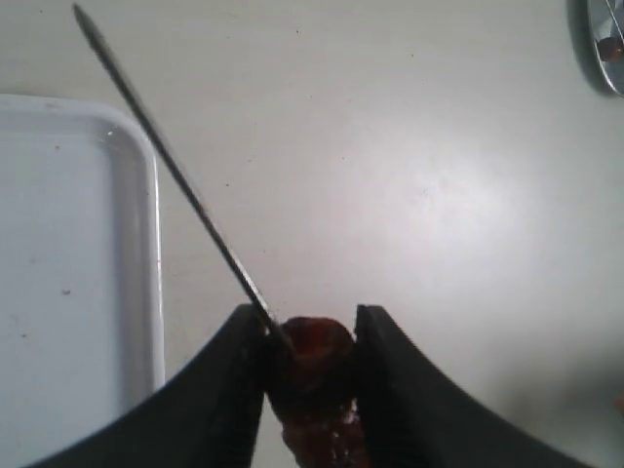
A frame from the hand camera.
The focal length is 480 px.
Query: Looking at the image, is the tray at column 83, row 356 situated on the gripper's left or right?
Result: Pretty sure it's left.
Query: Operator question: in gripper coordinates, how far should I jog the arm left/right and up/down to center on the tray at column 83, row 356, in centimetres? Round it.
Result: It's 11 cm to the left and 7 cm down.
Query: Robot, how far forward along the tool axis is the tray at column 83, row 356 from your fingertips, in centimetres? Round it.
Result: 9 cm from the fingertips.
